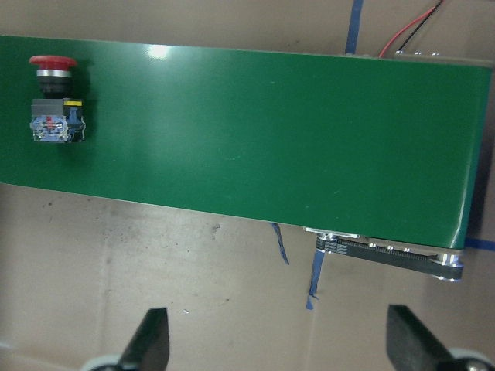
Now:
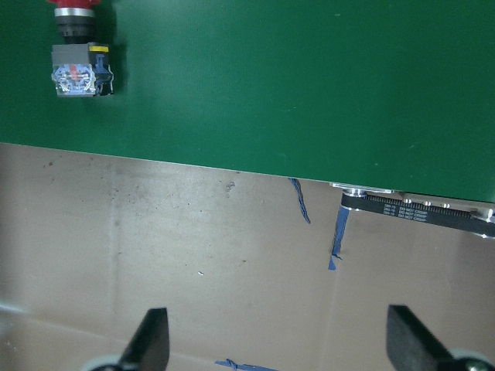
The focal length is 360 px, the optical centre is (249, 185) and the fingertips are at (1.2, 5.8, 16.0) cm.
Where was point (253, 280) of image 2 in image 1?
[235, 318]
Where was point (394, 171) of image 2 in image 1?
[362, 218]
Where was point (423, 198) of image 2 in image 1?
[386, 242]
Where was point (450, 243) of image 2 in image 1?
[416, 285]
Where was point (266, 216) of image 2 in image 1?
[248, 256]
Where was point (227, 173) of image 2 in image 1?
[213, 216]
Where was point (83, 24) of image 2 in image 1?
[60, 83]
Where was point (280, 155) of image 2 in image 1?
[262, 202]
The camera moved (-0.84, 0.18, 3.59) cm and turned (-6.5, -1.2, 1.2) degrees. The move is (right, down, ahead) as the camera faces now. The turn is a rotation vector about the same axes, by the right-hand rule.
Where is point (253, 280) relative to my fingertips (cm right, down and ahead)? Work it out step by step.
Same point in image 1: (235, 318)
Lens distortion: small
Without the rotation = (235, 318) rotated by (6.5, 1.2, -1.2) degrees = (245, 273)
Parallax in x = 245 - 253 = -8 px, too small to triangulate
Depth ≈ 39.3 cm
Right of the camera = (x - centre x) * depth / focal length = (253 - 249) * 39.3 / 360 = 0.4 cm
Down from the camera = (y - centre y) * depth / focal length = (280 - 185) * 39.3 / 360 = 10.4 cm
From the fingertips = (right, down, depth) - fingertips = (0.4, 10.4, 39.3) - (1.2, 5.8, 16.0) = (-0.8, 4.6, 23.3) cm
Between the fingers? no
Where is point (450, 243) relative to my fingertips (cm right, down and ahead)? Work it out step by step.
Same point in image 1: (416, 285)
Lens distortion: small
Without the rotation = (416, 285) rotated by (6.5, 1.2, -1.2) degrees = (423, 239)
Parallax in x = 423 - 450 = -27 px
Pixels from centre = 423 - 249 = 174 px
Depth = (focal length * move right - pixels from centre * move ahead) / parallax = (360 * (-0.84) - 174 * 3.59) / (-27) = (-302.4 - 624.66) / (-27) = -927.06 / (-27) = 34.3 cm
Right of the camera = (x - centre x) * depth / focal length = (450 - 249) * 34.3 / 360 = 19.2 cm
Down from the camera = (y - centre y) * depth / focal length = (243 - 185) * 34.3 / 360 = 5.5 cm
From the fingertips = (right, down, depth) - fingertips = (19.2, 5.5, 34.3) - (1.2, 5.8, 16.0) = (18.0, -0.3, 18.3) cm
Between the fingers? no
